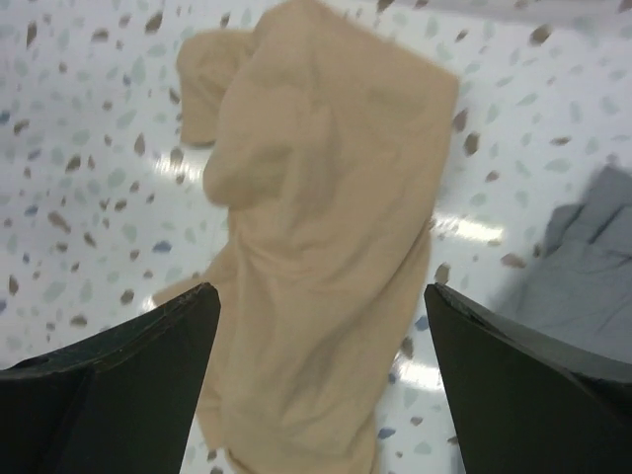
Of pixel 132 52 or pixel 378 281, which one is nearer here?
pixel 378 281

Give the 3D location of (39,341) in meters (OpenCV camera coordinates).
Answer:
(-0.287, 0.099, 0.388)

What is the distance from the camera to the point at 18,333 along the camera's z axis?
392 millimetres

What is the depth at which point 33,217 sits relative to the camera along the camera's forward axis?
1.291 feet

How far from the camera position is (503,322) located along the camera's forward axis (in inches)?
3.95

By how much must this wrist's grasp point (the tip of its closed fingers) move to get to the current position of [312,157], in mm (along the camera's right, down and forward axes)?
(-7, -83, 147)

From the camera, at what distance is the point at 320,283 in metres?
0.321

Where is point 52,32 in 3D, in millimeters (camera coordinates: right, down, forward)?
(-280, -218, 397)

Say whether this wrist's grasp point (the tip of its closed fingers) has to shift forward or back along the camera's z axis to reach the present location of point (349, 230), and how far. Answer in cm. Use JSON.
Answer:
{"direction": "forward", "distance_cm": 16.9}

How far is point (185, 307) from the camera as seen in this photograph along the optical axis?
11.4cm

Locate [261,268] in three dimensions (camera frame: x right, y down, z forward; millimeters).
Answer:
(-56, 22, 349)

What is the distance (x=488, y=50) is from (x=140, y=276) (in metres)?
0.386

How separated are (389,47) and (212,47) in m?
0.169

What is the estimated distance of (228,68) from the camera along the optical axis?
1.176ft

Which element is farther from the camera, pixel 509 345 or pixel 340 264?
pixel 340 264

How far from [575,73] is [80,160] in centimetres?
47.3

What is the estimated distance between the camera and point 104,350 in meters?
0.081

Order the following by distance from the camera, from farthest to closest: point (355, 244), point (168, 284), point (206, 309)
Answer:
point (168, 284) → point (355, 244) → point (206, 309)

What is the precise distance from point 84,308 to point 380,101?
34.3 centimetres

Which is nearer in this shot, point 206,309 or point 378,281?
point 206,309

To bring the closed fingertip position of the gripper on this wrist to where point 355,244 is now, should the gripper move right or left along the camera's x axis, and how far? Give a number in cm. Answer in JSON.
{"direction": "right", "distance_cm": 2.8}

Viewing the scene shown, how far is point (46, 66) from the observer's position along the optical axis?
1.302 ft

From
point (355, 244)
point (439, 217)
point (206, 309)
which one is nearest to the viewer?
point (206, 309)

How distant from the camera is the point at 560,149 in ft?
1.097

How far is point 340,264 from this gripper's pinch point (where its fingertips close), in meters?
0.170

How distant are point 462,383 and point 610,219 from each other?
0.288 metres

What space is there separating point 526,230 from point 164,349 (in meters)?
0.324
